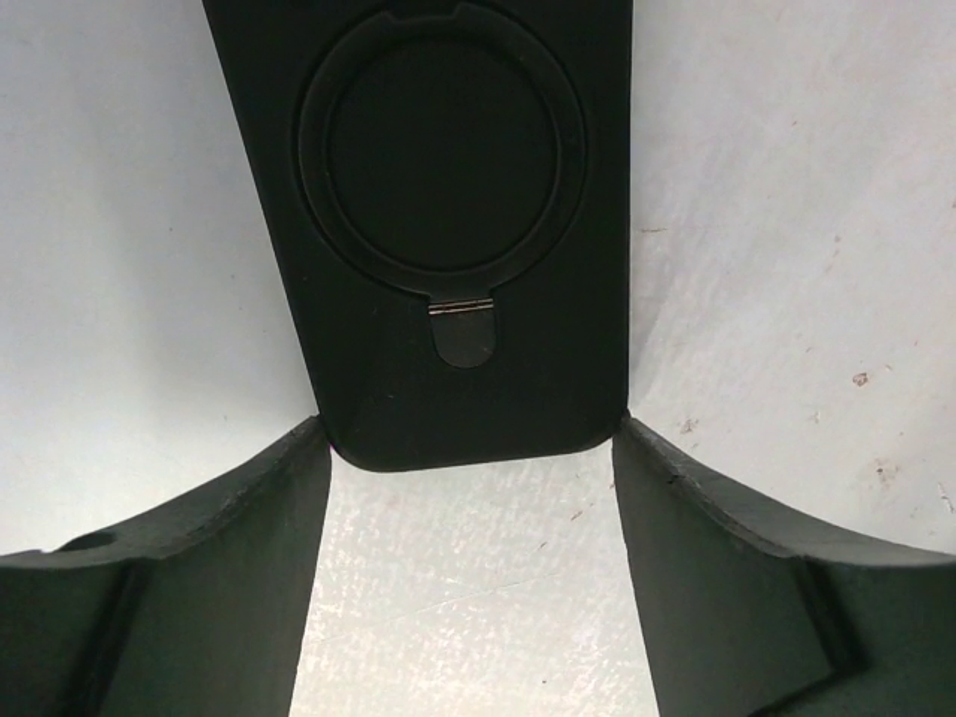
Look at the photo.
fingertip plane to the black rounded-corner phone case at <439, 145> (millimeters):
21
